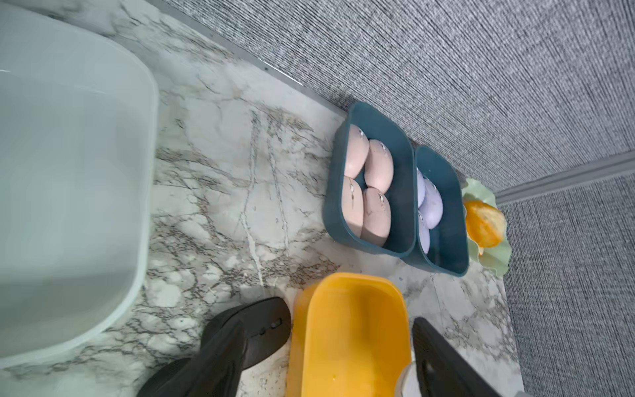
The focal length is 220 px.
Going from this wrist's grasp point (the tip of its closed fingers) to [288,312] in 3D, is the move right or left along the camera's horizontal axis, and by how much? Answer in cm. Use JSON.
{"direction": "left", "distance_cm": 4.3}

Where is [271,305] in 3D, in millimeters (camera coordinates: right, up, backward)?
(-61, -113, -259)

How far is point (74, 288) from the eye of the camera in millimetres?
194

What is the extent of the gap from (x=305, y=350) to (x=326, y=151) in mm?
283

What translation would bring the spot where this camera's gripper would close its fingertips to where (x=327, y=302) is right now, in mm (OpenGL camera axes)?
(4, -82, -220)

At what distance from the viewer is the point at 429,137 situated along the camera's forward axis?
0.541 meters

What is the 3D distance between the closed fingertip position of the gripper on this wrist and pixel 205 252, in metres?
0.210

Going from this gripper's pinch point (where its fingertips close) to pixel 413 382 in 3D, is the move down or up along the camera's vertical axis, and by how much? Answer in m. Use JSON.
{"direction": "down", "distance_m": 0.099}

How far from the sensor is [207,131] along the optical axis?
292mm

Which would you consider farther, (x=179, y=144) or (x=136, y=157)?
(x=179, y=144)

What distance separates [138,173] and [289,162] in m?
0.185

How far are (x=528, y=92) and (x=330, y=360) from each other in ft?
1.847

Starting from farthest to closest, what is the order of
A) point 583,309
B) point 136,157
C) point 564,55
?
point 583,309, point 564,55, point 136,157

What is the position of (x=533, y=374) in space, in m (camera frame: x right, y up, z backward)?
(0.549, -0.424, -0.580)

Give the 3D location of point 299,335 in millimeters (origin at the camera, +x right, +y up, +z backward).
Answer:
(-27, -139, -246)

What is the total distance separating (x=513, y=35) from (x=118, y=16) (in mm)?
550

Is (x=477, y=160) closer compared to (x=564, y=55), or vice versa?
(x=564, y=55)

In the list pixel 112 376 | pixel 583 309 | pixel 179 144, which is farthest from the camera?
pixel 583 309

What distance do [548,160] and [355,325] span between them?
66.6 centimetres

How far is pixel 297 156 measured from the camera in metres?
0.359

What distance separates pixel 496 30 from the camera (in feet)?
1.113

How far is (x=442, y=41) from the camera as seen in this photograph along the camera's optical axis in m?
0.359

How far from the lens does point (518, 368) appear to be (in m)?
0.555

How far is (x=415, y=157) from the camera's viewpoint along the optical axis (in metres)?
0.425

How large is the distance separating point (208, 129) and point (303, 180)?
0.147 m

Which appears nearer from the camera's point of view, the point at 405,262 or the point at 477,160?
the point at 405,262

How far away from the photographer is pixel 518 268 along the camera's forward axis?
0.660 metres
